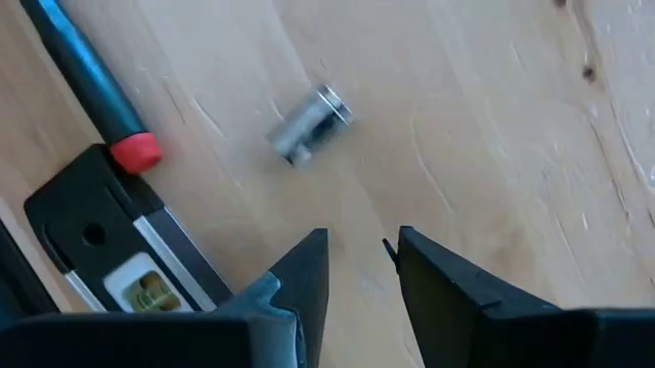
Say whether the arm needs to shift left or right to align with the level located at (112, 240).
From what I can see, left.
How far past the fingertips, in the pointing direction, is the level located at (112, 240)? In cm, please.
Something like 0.7 centimeters.
